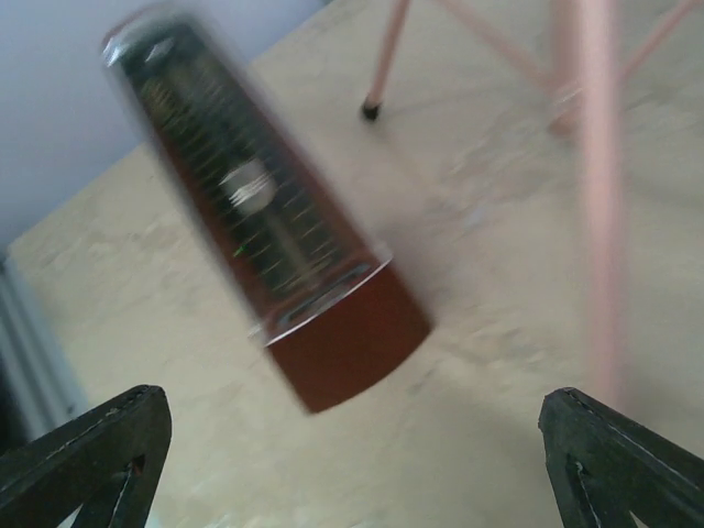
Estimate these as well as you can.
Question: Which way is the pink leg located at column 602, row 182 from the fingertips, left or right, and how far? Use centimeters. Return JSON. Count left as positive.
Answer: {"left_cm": -8.7}

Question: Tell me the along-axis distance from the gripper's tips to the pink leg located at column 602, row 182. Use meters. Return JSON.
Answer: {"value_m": 0.078}

